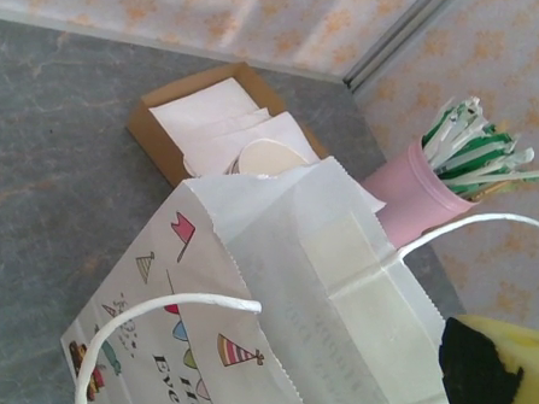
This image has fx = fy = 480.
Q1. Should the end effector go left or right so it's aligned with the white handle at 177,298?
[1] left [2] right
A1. [1]

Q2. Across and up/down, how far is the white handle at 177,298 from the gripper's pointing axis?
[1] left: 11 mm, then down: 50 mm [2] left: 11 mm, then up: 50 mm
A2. [1]

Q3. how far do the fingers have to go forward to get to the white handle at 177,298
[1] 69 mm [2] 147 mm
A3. [1]

